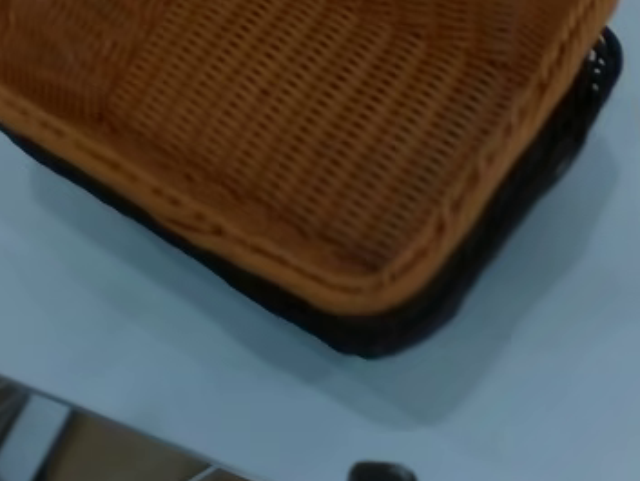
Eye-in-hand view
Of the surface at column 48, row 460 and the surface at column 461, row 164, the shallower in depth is the surface at column 461, row 164.
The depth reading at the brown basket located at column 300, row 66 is 58.8cm.
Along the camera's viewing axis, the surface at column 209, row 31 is 61.2cm out.
